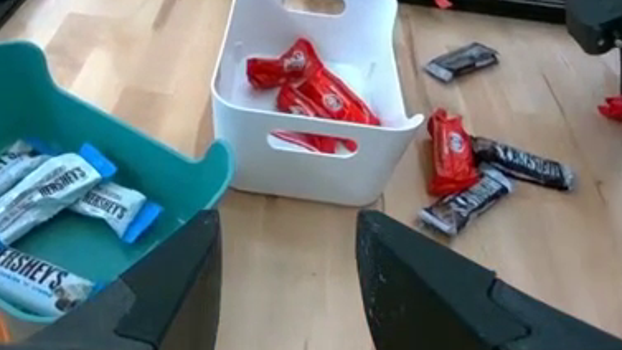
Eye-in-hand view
### What is the separation between the fingertips and the white bin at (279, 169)? Answer in centimetres. Tell me briefly.
Close to 25.1 centimeters.

